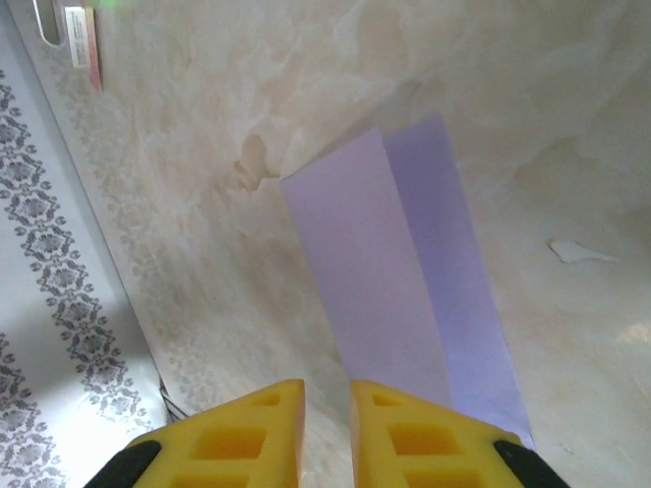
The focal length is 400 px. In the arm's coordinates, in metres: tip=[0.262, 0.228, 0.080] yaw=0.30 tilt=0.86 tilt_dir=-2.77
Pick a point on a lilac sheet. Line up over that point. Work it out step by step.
Lilac sheet: at (378, 207)
Going straight down, the gripper lands at: (486, 286)
Error right in the image ≈ -0.049 m
Error up in the image ≈ 0.013 m
Image right, in the arm's axes = (cos(yaw), sin(yaw)) = (cos(0.30), sin(0.30)) = (0.955, 0.296)
Image up, in the arm's axes = (-sin(yaw), cos(yaw)) = (-0.296, 0.955)
Move = error right * image right + error up * image up = -0.049 * (0.955, 0.296) + 0.013 * (-0.296, 0.955) = (-0.051, -0.002) m
Target = tip + move = (0.262, 0.228) + (-0.051, -0.002) = (0.211, 0.226) m
Distance to move = sqrt((-0.051)^2 + (-0.002)^2) = 0.051 m
Lined up before the move (within 0.02 m)? 0.051 >= 0.02, so no
